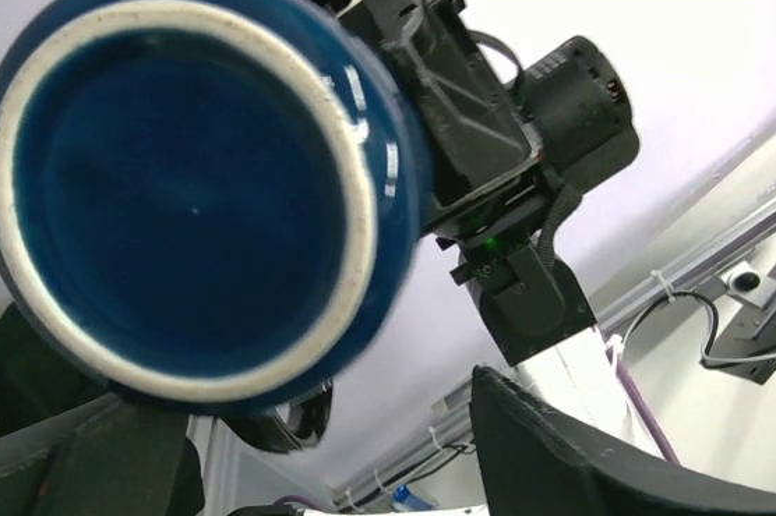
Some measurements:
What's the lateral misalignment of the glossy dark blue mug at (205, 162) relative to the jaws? 19 millimetres left
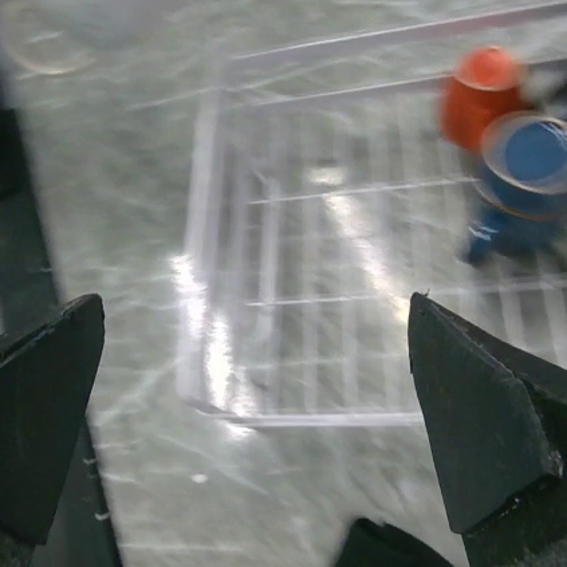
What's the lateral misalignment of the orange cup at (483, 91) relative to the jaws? 142 millimetres right
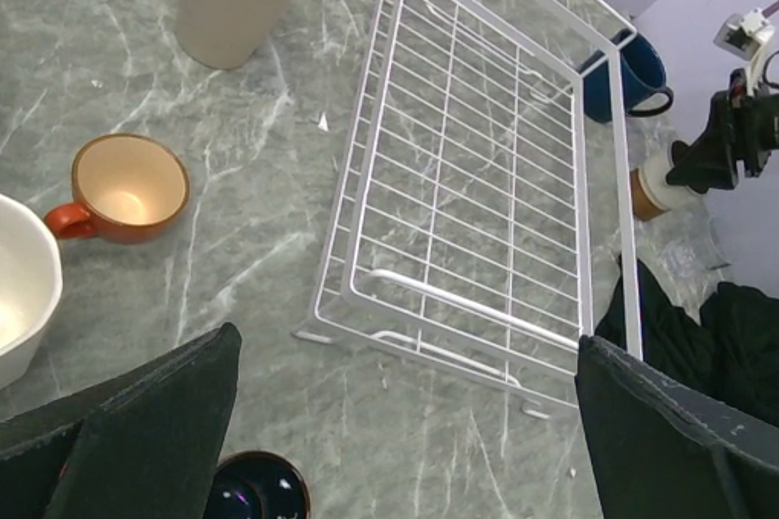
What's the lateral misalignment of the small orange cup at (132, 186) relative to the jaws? 179 millimetres left
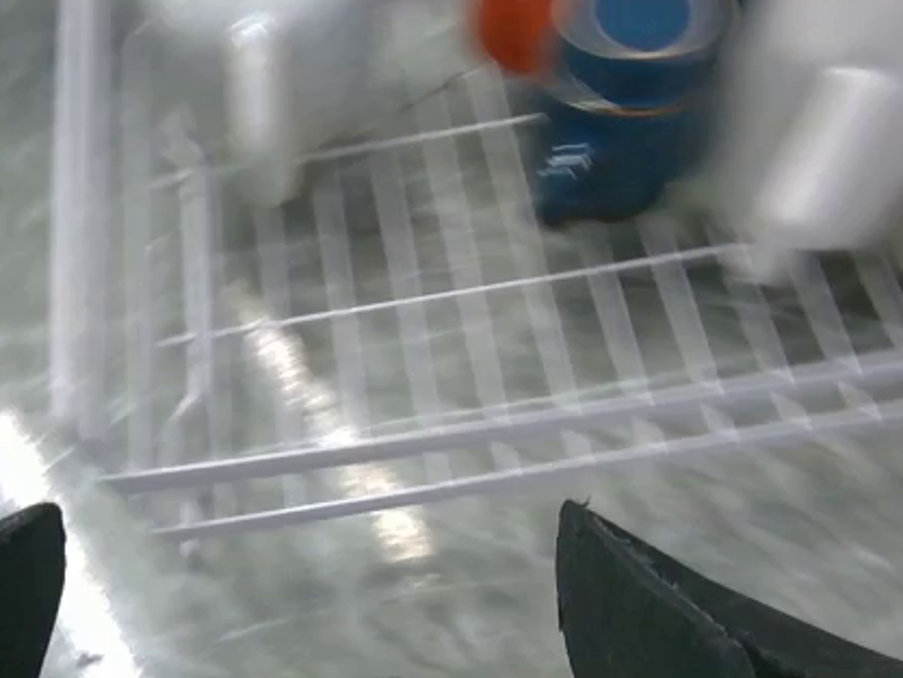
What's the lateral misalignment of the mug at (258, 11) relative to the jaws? 25 millimetres left
